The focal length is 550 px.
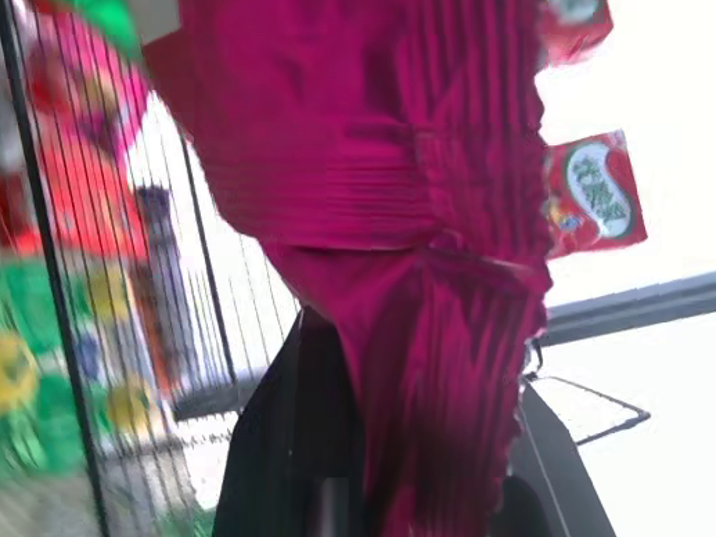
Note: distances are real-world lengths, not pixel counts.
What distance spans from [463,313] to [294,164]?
29 mm

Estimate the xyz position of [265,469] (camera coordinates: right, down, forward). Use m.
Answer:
(-0.011, 0.024, 0.063)

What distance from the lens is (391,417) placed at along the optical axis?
6.9 cm

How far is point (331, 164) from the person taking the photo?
6.8 centimetres

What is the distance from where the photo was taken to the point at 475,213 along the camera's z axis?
6.3cm

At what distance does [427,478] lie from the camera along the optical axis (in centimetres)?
6.8

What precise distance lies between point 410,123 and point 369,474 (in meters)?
0.04

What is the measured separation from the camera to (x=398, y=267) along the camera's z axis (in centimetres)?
6.7

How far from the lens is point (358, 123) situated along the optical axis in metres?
0.07

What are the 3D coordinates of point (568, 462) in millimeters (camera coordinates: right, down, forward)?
(25, 24, 67)

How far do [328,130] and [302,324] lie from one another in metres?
0.03

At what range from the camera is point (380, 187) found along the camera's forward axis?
0.07 m

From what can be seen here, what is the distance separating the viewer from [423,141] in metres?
0.07

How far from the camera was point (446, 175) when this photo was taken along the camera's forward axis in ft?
0.21

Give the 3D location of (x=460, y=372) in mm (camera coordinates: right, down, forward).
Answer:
(12, 12, 64)

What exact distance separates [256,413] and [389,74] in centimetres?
4.5

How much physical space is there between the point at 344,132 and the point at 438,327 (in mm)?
26
